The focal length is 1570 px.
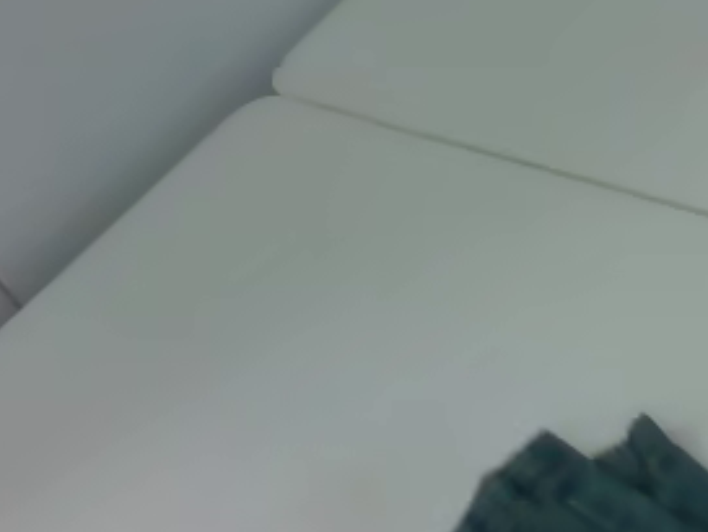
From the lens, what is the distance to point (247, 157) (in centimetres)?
87.8

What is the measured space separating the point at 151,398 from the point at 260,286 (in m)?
0.08

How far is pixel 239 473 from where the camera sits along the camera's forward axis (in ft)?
2.24

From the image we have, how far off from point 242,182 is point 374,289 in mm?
164

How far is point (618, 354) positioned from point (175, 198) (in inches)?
13.94

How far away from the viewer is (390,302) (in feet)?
2.34

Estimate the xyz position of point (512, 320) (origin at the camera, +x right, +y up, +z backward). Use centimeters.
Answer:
(6.6, -2.3, -65.8)

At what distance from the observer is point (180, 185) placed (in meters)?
0.90

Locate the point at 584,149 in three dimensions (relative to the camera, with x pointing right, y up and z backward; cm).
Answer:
(10.6, 5.3, -71.5)

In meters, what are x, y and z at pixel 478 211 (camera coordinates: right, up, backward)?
(0.058, 0.025, -0.725)

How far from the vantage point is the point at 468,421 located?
2.061ft

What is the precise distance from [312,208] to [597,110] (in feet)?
0.52

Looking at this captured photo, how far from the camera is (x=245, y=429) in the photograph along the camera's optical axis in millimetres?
702

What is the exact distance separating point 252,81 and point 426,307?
29.9 cm

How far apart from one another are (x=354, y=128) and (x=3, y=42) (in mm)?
195

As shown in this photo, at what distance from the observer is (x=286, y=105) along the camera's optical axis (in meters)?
0.90

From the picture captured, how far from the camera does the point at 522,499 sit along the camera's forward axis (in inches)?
22.69

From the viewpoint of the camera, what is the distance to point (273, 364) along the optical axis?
72.6 cm
